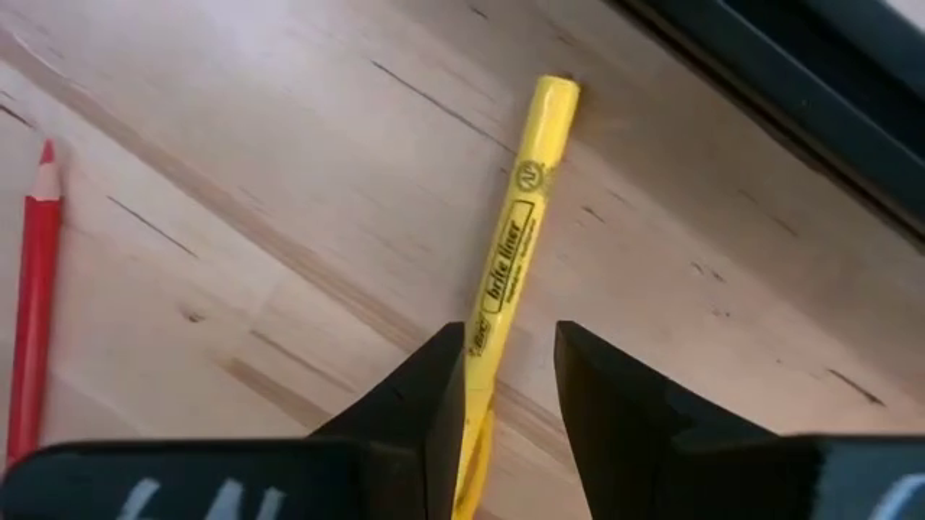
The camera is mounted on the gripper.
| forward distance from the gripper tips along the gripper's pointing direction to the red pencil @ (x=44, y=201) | 0.031 metres. |
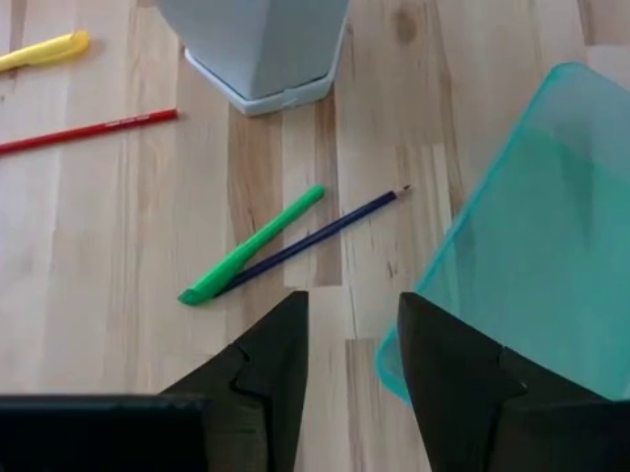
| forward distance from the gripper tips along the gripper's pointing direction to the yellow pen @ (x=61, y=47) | 0.291 metres. |
